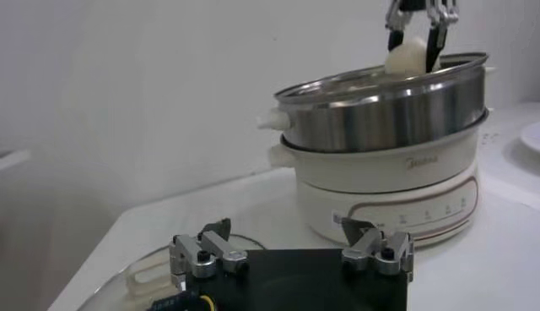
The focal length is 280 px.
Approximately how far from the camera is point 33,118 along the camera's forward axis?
2.080ft

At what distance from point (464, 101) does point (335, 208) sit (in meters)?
0.196

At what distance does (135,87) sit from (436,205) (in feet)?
2.143

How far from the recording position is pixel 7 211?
2.222 ft

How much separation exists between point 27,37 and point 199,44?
0.359 meters

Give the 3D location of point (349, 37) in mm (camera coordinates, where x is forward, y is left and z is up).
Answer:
(701, -196, 305)

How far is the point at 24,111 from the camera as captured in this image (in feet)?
2.058

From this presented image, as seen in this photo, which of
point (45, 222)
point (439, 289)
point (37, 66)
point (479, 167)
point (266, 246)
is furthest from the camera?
point (45, 222)

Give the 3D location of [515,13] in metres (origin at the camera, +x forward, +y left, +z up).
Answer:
(0.745, -0.656, 0.389)

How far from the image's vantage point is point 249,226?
509 millimetres

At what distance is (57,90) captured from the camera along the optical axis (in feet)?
2.055

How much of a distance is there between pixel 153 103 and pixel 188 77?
107 millimetres

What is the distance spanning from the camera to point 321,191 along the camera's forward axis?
0.388 meters

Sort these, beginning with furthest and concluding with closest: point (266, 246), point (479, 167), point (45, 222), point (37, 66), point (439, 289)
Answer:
1. point (45, 222)
2. point (37, 66)
3. point (479, 167)
4. point (266, 246)
5. point (439, 289)

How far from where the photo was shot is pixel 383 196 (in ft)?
1.114

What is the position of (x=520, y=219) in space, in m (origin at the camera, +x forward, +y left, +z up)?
(0.375, -0.338, -0.083)

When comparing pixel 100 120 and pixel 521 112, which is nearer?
pixel 100 120

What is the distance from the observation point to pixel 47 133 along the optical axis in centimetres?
64.8

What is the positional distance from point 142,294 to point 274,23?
61.1cm

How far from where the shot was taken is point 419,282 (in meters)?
0.314

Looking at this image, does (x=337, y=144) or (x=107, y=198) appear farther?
(x=107, y=198)

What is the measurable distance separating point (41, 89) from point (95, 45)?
15.9 centimetres
